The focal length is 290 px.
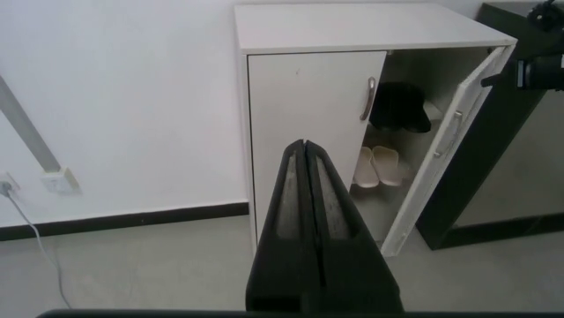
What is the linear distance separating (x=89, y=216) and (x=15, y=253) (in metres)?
0.308

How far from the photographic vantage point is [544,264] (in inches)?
48.26

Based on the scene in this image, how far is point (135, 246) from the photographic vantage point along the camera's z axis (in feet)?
3.875

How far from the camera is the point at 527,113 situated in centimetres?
77.1

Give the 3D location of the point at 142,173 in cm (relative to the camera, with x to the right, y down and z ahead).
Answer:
(-51.7, 4.0, 107.2)

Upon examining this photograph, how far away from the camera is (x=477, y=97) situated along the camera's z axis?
0.694 meters

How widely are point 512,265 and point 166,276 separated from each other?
1428 mm

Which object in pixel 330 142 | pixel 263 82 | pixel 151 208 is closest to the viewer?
pixel 263 82

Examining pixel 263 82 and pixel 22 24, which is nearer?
pixel 263 82

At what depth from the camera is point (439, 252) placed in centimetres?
123.4

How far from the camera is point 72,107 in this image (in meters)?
0.860

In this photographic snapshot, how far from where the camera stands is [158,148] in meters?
1.011

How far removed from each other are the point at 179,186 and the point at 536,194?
1384mm

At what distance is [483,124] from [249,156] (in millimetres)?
760

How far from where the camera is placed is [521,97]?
2.547ft

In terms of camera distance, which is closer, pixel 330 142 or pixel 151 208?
pixel 330 142

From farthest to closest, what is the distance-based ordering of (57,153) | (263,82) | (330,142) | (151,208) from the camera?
(151,208) → (57,153) → (330,142) → (263,82)

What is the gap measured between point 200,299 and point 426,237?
965 millimetres

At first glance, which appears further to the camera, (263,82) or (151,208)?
(151,208)

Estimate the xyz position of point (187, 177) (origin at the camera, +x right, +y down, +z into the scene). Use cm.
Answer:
(-36.5, 5.6, 112.2)

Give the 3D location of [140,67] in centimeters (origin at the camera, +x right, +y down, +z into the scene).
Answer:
(-40.0, -27.0, 81.7)

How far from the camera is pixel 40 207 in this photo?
1.100 meters

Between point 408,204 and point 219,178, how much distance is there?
69.9 centimetres
